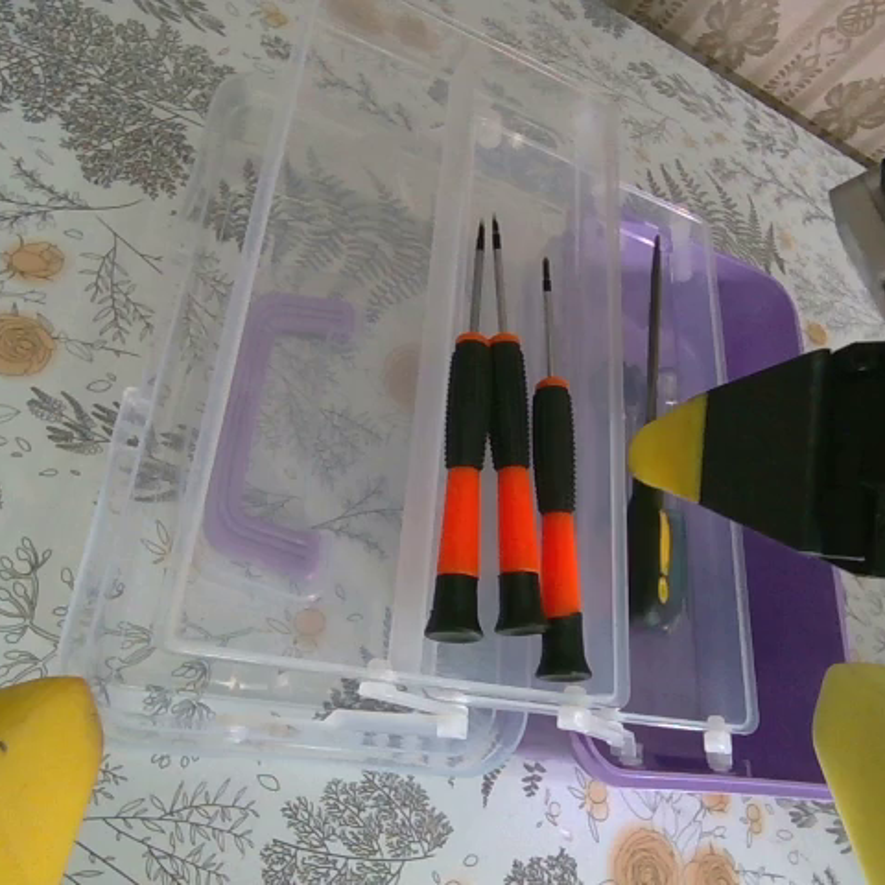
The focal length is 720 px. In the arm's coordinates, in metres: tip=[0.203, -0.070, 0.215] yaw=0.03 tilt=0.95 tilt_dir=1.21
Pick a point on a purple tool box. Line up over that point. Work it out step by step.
Purple tool box: at (795, 594)
Where the gripper would land: (198, 734)
Offset right in the image ≈ 0.253 m
Offset up in the image ≈ 0.058 m
Image right, in the arm's axes = (cos(yaw), sin(yaw)) = (cos(0.03), sin(0.03)) = (1.000, 0.030)
Image up, in the arm's axes = (-sin(yaw), cos(yaw)) = (-0.030, 1.000)
Move = offset right × image right + offset up × image up = 0.253 × (1.000, 0.030) + 0.058 × (-0.030, 1.000) = (0.251, 0.066) m
New position = tip + move = (0.203, -0.070) + (0.251, 0.066) = (0.454, -0.004) m
Length of the move = √(0.251² + 0.066²) = 0.260 m
Lined up before the move (within 0.02 m)? 0.260 ≥ 0.02, so no
